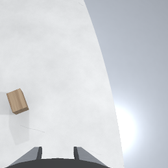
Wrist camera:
how far is it pixel x=37, y=76 to the block at x=17, y=101
Use mm.

About 61 millimetres.

How much is the distance from pixel x=150, y=50 to pixel x=89, y=110 in mm?

Roughly 1130 millimetres in a straight line.

Between pixel x=1, y=53 and the block at x=17, y=101, what's closest to the camera?

The block at x=17, y=101 is nearer.

Between pixel x=91, y=107 and pixel x=149, y=128, what's the distance in mm?

They're about 891 millimetres apart.

How far does the camera sit from pixel x=123, y=76 in mm?

Roughly 1072 millimetres from the viewpoint.

How far back from the lens is pixel x=37, y=76 in mm?

263 millimetres, roughly.

Looking at this photo, would you say pixel x=150, y=50 is nearer to the camera than pixel x=91, y=107? Yes or no?

no

